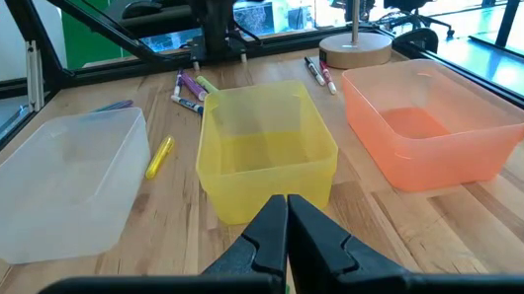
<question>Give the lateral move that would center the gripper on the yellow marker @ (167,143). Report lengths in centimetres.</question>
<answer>My estimate is 13.3 centimetres left.</answer>
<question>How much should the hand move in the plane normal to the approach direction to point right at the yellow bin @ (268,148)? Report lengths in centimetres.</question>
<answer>You'd move 0.4 centimetres right and 8.4 centimetres down.</answer>
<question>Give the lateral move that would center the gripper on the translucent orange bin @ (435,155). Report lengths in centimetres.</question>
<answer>My estimate is 14.9 centimetres right.</answer>
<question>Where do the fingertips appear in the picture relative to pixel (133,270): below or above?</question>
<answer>The fingertips appear above pixel (133,270) in the picture.</answer>
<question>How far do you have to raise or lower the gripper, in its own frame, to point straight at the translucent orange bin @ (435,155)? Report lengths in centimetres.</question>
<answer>It's 4.6 centimetres down in the gripper's frame.</answer>
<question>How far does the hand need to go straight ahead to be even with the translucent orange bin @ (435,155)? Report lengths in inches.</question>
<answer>Around 6.8 inches forward.</answer>
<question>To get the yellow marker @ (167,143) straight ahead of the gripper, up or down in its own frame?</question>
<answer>Go down.</answer>
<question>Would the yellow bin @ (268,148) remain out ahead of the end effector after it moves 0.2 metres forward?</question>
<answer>Yes</answer>
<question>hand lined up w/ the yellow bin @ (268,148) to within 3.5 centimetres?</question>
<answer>No</answer>
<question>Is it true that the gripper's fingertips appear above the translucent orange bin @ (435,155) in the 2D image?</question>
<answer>No.</answer>
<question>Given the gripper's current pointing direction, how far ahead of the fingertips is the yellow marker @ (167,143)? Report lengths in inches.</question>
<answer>Around 12.6 inches forward.</answer>
